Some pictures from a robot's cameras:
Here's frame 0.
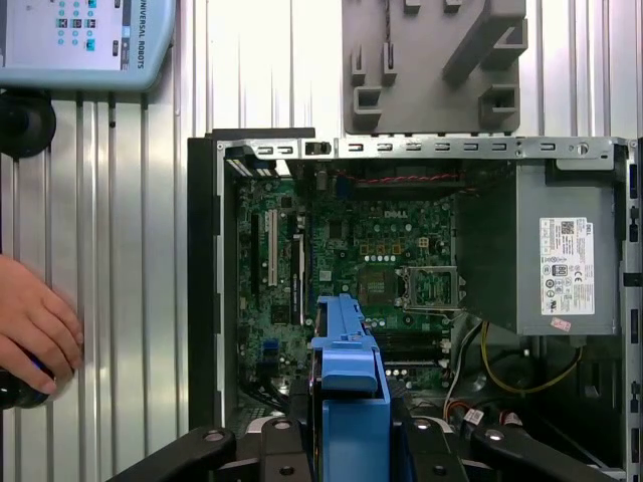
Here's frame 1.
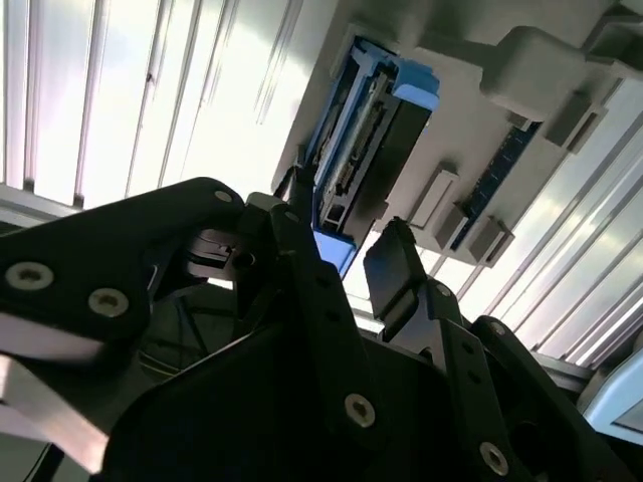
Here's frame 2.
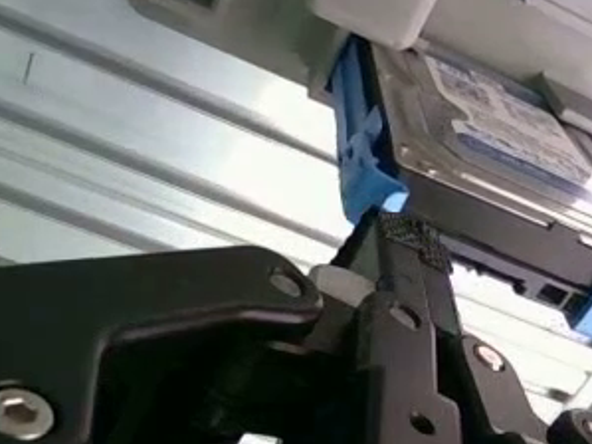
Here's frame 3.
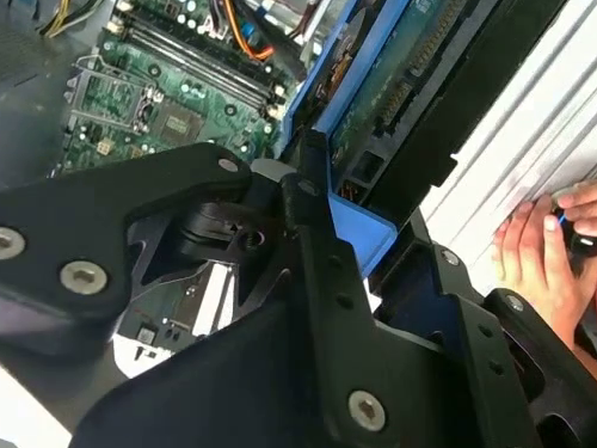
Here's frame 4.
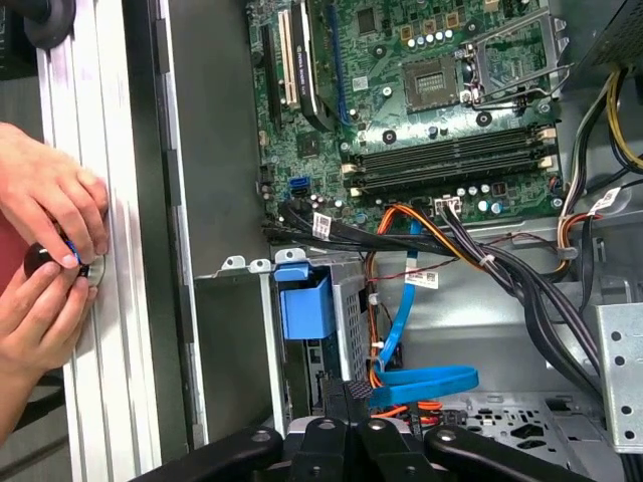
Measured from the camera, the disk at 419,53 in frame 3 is 111 mm away.
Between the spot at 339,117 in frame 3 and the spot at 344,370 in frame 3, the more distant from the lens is the spot at 339,117 in frame 3.
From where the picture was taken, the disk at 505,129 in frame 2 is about 262 mm away.
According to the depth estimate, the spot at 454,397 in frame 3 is 81 mm from the camera.
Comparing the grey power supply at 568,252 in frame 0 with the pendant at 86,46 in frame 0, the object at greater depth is the pendant.
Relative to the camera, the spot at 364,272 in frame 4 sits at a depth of 288 mm.
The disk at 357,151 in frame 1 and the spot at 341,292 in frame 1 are 87 mm apart.
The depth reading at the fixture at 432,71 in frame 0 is 471 mm.
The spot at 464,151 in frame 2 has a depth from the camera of 223 mm.
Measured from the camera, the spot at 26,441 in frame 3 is 65 mm away.
